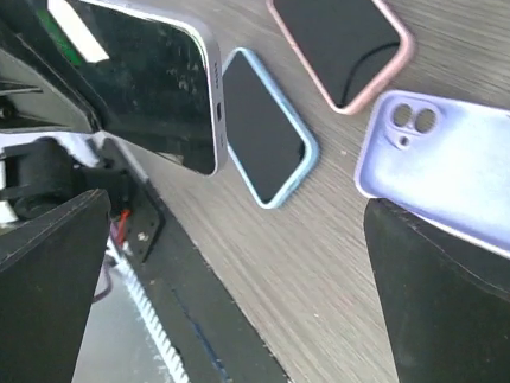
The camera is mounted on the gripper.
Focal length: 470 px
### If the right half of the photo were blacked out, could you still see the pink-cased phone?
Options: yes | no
no

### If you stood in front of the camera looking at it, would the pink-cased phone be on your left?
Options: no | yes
yes

